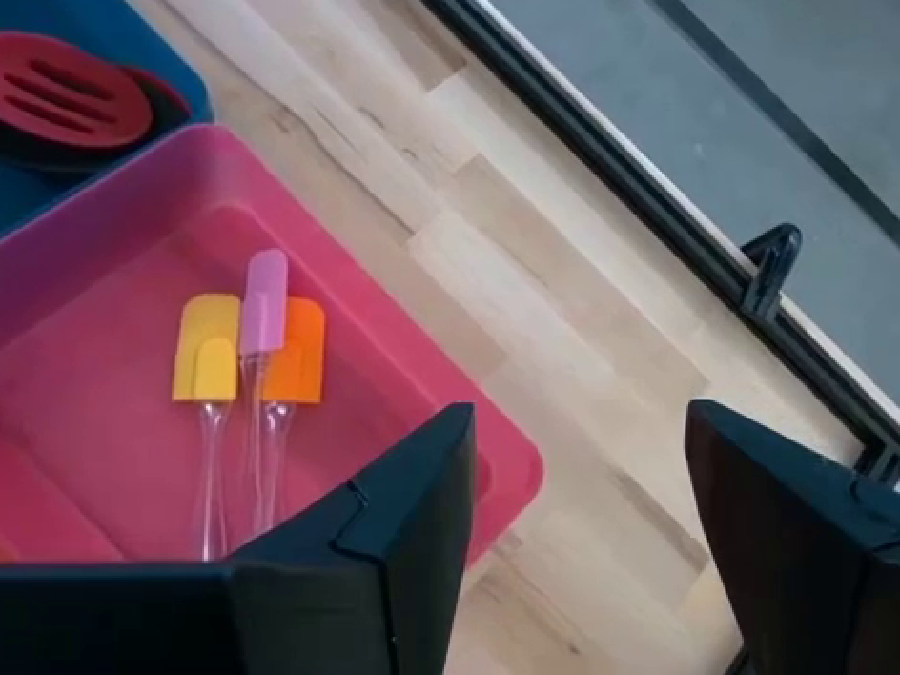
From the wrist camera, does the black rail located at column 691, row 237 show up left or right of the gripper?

right

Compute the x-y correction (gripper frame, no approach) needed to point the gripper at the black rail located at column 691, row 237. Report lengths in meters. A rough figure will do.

right: 0.10 / down: 0.04

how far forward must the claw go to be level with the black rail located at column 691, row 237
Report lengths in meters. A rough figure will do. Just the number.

0.33

